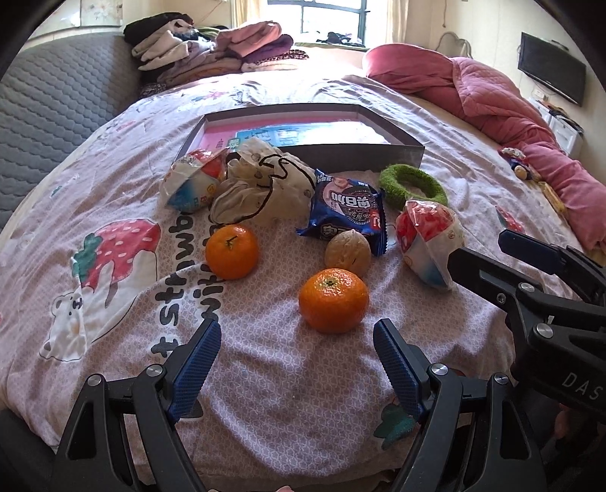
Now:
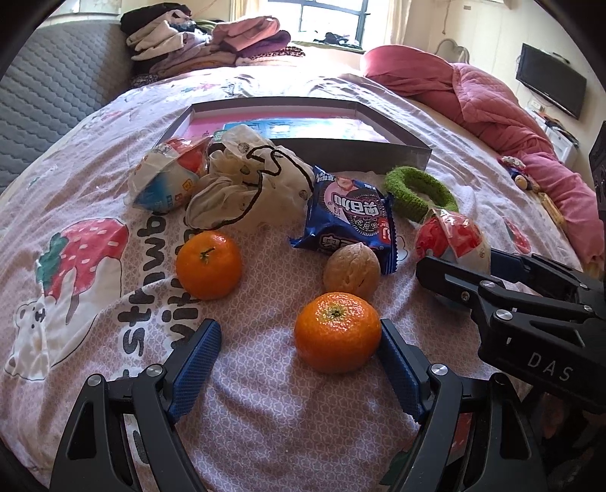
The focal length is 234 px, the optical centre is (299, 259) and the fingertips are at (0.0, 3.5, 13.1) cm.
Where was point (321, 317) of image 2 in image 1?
[318, 286]
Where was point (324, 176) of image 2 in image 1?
[323, 177]
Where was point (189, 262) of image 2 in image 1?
[216, 249]
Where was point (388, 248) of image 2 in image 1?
[379, 234]
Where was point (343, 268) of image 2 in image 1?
[339, 250]
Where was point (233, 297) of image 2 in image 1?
[252, 276]
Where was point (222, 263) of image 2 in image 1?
[243, 249]
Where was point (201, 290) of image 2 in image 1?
[226, 272]
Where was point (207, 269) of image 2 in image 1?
[231, 254]
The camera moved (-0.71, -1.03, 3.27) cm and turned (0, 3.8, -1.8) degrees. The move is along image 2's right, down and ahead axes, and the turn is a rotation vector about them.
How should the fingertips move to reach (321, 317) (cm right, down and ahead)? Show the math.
Match in image 1: (318, 286)
Lens distortion: small
Corrected for the turn = (318, 286) rotated by (0, -3.8, 1.8) degrees = (302, 286)
Disparity in y = 286 - 317 = -31 px
Pixels from centre = 286 - 259 = 27 px
Depth = (focal length * move down - pixels from centre * move ahead) / disparity = (234 * (-1.03) - 27 * 3.27) / (-31) = (-241.02 - 88.29) / (-31) = -329.31 / (-31) = 10.6 cm
Right of the camera = (x - centre x) * depth / focal length = (321 - 299) * 10.6 / 234 = 1.0 cm
Down from the camera = (y - centre y) * depth / focal length = (317 - 259) * 10.6 / 234 = 2.6 cm
From the fingertips = (right, down, depth) - fingertips = (1.0, 2.6, 10.6) - (0.0, 3.5, 13.1) = (1.0, -0.9, -2.5) cm
Would closing now pinch that exact spot? maybe
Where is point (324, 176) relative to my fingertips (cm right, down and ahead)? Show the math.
Match in image 1: (323, 177)
Lens distortion: small
Corrected for the turn = (323, 177) rotated by (0, -3.8, 1.8) degrees = (310, 178)
Disparity in x = 310 - 324 = -14 px
Pixels from centre = 310 - 299 = 11 px
Depth = (focal length * move right - pixels from centre * move ahead) / disparity = (234 * (-0.71) - 11 * 3.27) / (-14) = (-166.14 - 35.97) / (-14) = -202.11 / (-14) = 14.4 cm
Right of the camera ~ 1.6 cm
Down from the camera ~ -5.4 cm
From the fingertips = (right, down, depth) - fingertips = (1.6, -5.4, 14.4) - (0.0, 3.5, 13.1) = (1.6, -8.9, 1.3) cm
Would closing now pinch that exact spot? no
